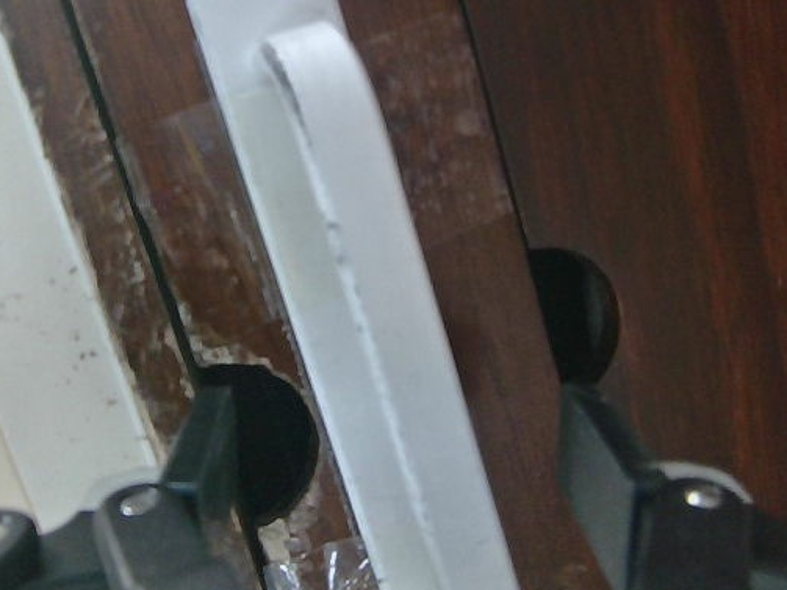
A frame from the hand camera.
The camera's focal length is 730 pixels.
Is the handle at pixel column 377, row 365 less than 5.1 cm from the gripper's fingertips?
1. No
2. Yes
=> 2
